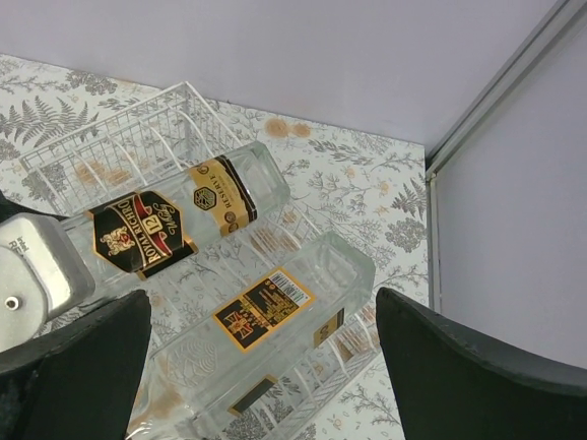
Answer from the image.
Lateral shift needed to align the end effector with the brown label at pixel (222, 195)? No need to be exact.
Answer:
3 centimetres to the left
you're the gripper. is the bottle at pixel (215, 370) less than 7 centimetres from your fingertips?
Answer:
No
How far forward along the gripper's pointing direction does the brown label at pixel (222, 195) sit relative to the gripper's fingertips? No need to be exact.
Answer:
About 16 centimetres
